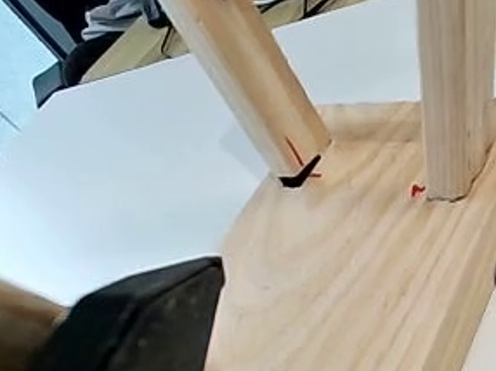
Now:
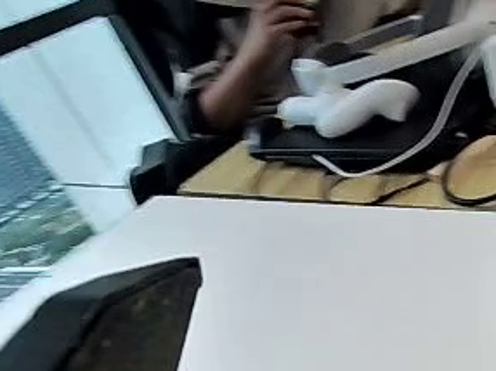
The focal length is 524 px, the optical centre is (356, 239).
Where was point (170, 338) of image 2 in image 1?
on the gripper
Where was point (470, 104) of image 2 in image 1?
out of view
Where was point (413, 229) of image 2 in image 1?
[352, 23]
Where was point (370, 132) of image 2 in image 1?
out of view
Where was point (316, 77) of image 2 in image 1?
out of view
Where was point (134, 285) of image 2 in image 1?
on the gripper
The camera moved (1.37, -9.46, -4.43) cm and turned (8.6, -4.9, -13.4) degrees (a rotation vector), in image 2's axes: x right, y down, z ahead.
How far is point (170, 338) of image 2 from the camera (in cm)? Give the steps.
In image 1: it moves with the camera, so can't triangulate
Depth by eye ≈ 8.9 cm
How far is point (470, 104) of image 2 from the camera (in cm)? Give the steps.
In image 1: out of view, so can't triangulate
Depth by eye ≈ 63.6 cm
